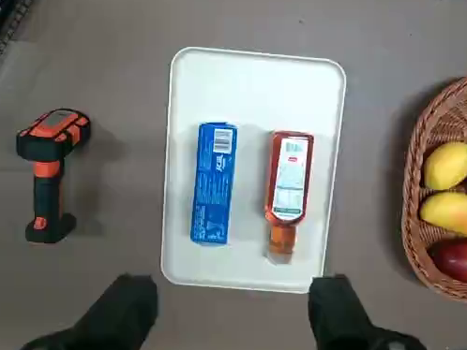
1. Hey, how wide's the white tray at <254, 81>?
The white tray at <254, 81>: about 27.0 cm.
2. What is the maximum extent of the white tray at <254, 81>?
Looks like 38.4 cm.
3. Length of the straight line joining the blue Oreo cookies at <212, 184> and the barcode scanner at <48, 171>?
They're about 22.8 cm apart.
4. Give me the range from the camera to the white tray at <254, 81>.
I'd estimate 55.4 cm.
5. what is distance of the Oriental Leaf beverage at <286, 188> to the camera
Its depth is about 51.9 cm.
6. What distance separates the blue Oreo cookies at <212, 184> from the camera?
Roughly 52.1 cm.
